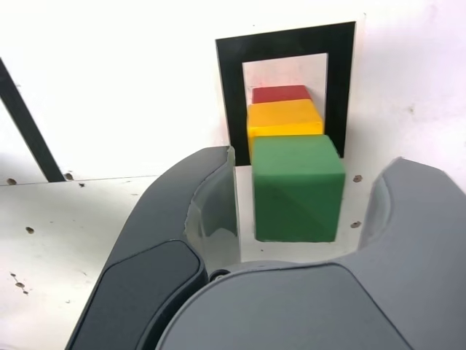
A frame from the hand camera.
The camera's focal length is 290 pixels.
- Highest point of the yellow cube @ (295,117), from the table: 8 centimetres.
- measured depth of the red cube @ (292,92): 20 centimetres.
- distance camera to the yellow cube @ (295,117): 16 centimetres.
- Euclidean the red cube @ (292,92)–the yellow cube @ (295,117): 5 centimetres.
